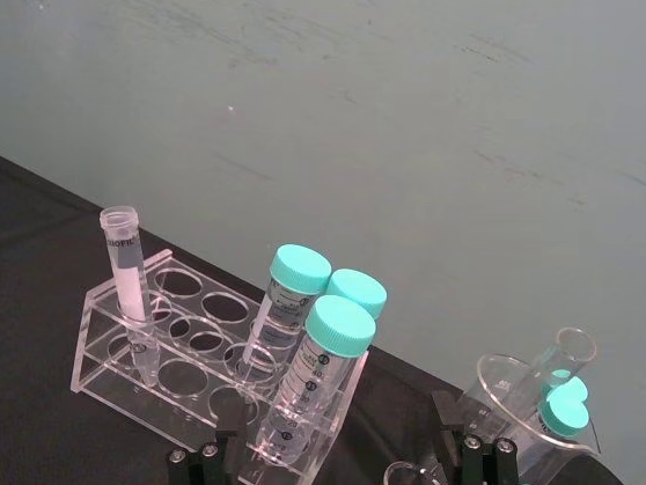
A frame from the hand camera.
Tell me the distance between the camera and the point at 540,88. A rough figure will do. About 630 mm from the camera.
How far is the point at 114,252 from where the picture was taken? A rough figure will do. Its depth is about 236 mm.
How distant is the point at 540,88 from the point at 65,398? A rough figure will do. Approximately 655 mm.
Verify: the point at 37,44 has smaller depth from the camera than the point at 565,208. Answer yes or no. no
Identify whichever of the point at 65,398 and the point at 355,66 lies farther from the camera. It's the point at 355,66.
